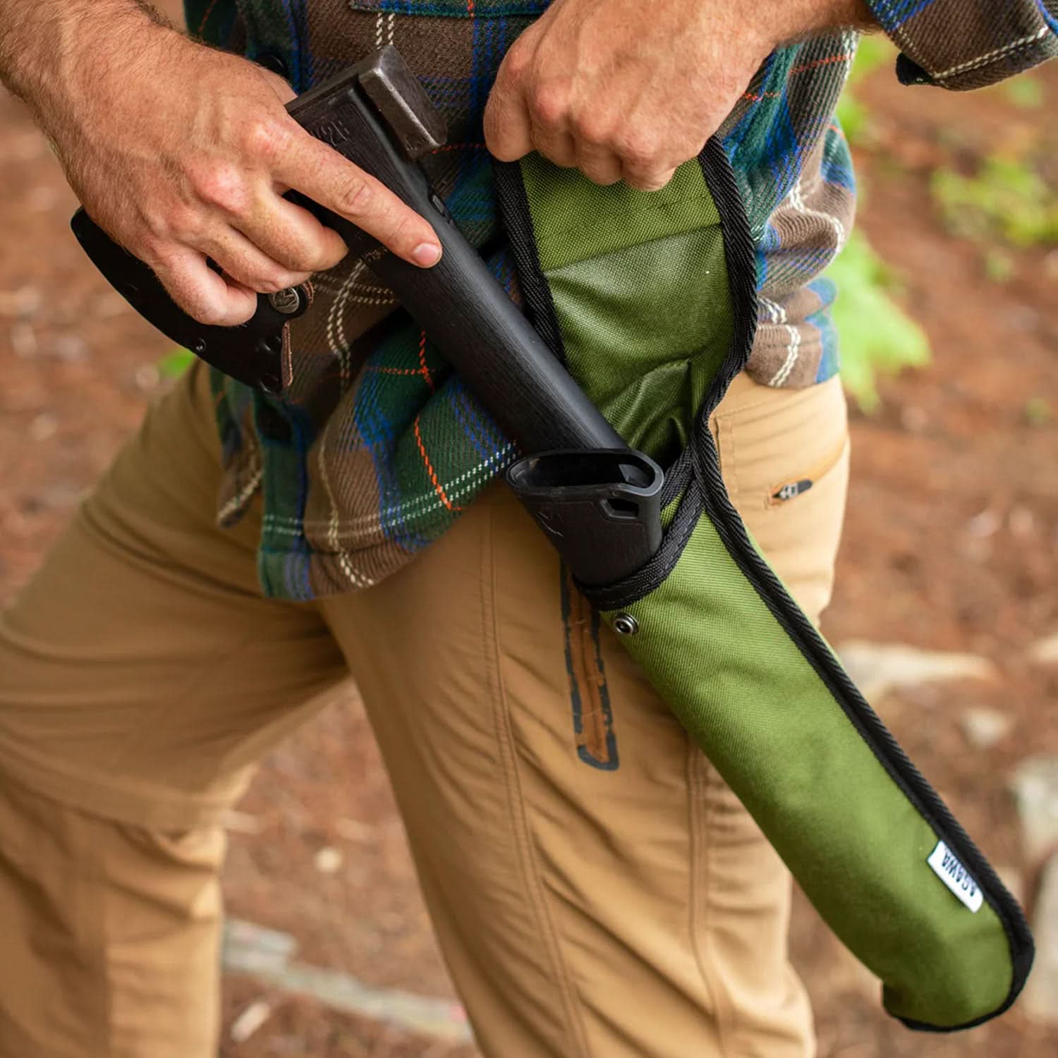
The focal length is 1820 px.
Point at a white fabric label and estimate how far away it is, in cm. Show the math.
Location: (956, 876)
Edge pixels: (934, 848), (980, 909)
Apparent size = √((980 - 934)² + (909 - 848)²) = 76 px
True size ≈ 3.7 cm
Depth = focal length · true size / apparent size = 1820 · 3.7 / 76 = 88.6 cm
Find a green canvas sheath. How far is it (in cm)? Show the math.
Location: (731, 604)
Edge pixels: (541, 160), (941, 1030)
Apparent size = √((941 - 541)² + (1030 - 160)²) = 958 px
True size ≈ 44.1 cm
Depth = focal length · true size / apparent size = 1820 · 44.1 / 958 = 83.8 cm
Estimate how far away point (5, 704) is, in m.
1.07
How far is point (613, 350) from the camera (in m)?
0.83
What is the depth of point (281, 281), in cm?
81.9
